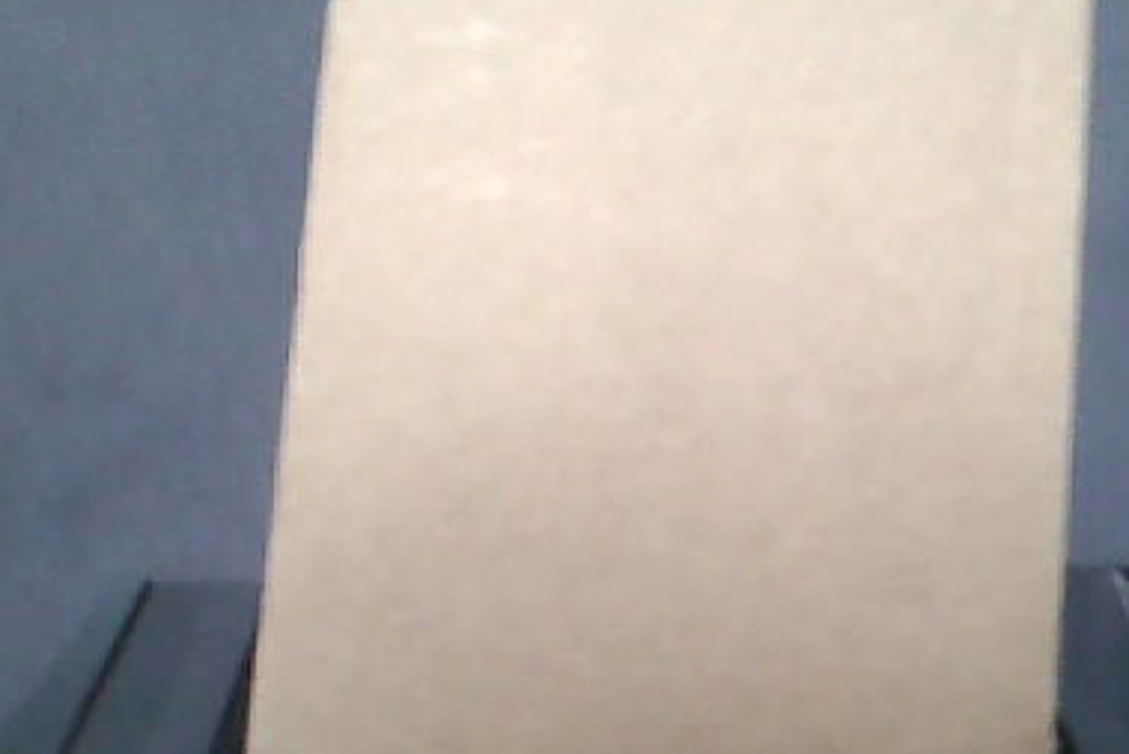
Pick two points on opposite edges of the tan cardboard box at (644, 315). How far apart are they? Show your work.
True size ≈ 4.6 cm
Edges: (302, 298), (1073, 338)
Apparent size = √((1073 − 302)² + (338 − 298)²) = 772 px
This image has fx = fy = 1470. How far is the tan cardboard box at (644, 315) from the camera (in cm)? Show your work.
Depth = focal length × true size / apparent size = 1470 × 4.6 / 772 = 8.8 cm
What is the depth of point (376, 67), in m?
0.090
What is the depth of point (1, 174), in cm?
47.4
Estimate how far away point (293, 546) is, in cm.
8.7
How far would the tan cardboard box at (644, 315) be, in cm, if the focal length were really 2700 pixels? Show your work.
Depth = focal length × true size / apparent size = 2700 × 4.6 / 772 = 16.1 cm
